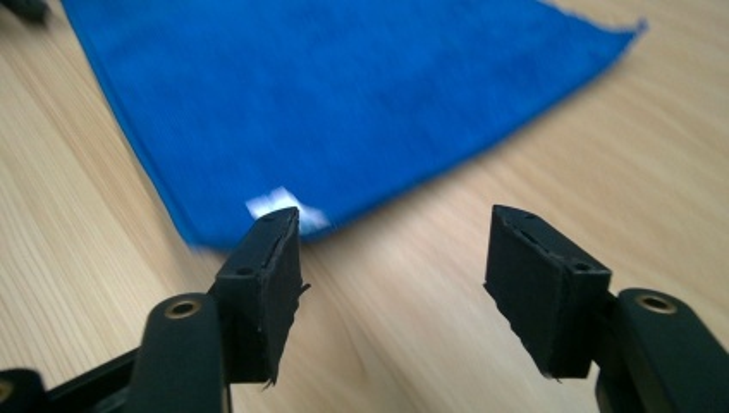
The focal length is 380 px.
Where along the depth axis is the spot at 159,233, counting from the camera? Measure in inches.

6.8in

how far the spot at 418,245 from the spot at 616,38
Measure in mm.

222mm

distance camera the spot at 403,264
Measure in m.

0.167m

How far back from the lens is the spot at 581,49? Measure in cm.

25.3cm

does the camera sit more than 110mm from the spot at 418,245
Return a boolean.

true

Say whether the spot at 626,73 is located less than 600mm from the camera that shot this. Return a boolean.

true

